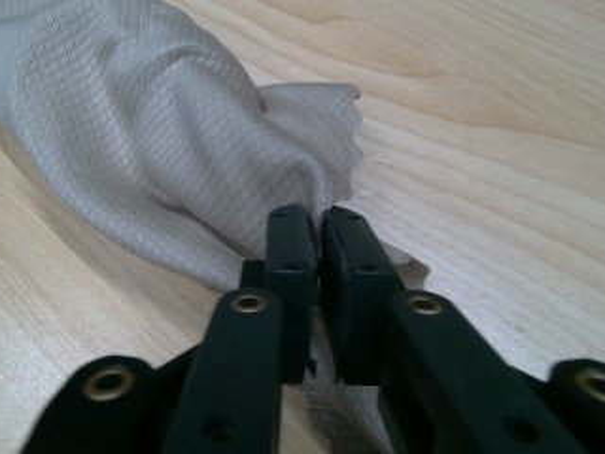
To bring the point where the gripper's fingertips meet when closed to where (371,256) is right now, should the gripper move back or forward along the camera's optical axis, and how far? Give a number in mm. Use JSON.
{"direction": "back", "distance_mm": 28}

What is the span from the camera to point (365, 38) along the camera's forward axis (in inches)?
7.04

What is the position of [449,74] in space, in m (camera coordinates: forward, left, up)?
(0.171, -0.060, 0.062)

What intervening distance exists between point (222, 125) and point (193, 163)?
1.4 cm

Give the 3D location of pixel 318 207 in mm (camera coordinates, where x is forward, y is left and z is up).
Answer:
(114, -4, 5)

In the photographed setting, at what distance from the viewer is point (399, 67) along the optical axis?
173 mm

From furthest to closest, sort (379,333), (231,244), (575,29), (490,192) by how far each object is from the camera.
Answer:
(575,29) > (490,192) > (231,244) > (379,333)

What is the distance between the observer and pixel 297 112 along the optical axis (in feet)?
0.433

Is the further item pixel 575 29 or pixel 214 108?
pixel 575 29

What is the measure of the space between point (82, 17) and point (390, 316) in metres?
0.142

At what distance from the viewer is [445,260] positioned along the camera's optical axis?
13.9cm

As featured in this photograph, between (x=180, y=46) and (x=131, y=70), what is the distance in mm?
18

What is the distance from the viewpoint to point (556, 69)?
17.5cm

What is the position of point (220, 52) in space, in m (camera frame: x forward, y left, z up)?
(0.133, 0.027, 0.057)

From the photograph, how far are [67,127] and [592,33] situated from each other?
0.215 m

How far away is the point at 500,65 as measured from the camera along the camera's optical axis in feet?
0.572

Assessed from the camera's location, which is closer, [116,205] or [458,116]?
[116,205]

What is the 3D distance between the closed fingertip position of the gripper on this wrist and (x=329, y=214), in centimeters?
1.5

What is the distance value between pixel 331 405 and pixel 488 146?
0.370 feet

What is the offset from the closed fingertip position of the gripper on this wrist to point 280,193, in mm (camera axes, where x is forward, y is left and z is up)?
(3, 8, 18)

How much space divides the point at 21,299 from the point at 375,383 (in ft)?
0.381

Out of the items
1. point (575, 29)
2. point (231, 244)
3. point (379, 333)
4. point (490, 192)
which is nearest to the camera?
point (379, 333)

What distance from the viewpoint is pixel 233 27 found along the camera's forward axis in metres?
0.180

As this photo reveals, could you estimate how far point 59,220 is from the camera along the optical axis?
140mm

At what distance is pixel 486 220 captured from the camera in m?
0.145

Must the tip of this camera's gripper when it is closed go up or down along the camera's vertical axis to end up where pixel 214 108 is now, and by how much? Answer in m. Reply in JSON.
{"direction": "up", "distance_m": 0.044}

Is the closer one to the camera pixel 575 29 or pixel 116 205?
pixel 116 205
